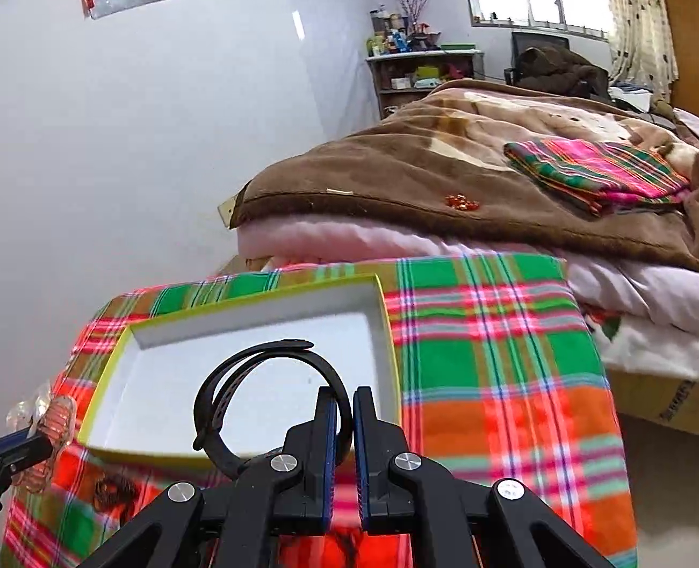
From the viewpoint of this photo, the spot at pixel (x=218, y=357) is 28.6 cm away.
The range from the camera to the spot at pixel (x=346, y=50) is 169.2 cm.
Of the two, the spot at pixel (x=337, y=60) and the spot at pixel (x=364, y=230), the one nearest the camera is the spot at pixel (x=364, y=230).
In camera coordinates, the spot at pixel (x=547, y=149) has a depth of 57.3 cm.
